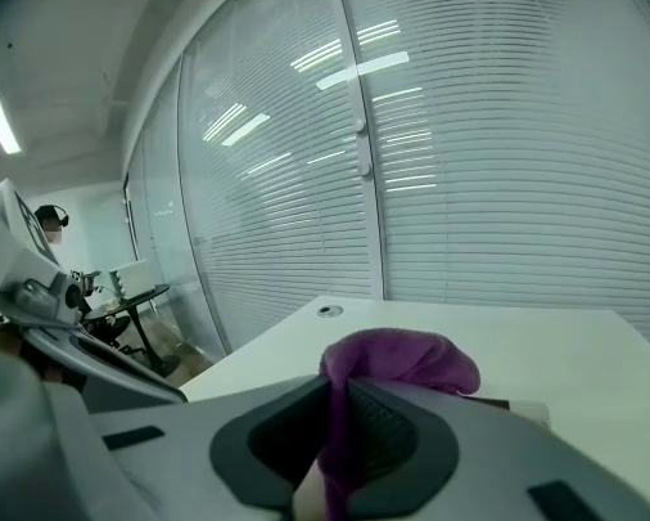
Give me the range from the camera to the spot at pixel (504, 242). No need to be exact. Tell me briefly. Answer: Around 33 cm.
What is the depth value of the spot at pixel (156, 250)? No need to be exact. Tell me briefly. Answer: Roughly 159 cm from the viewpoint.
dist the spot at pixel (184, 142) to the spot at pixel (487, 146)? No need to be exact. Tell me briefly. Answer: roughly 135 cm
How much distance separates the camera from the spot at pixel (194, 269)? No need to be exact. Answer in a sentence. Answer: I'd say 108 cm.
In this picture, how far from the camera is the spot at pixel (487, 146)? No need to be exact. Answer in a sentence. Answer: That's 30 cm.
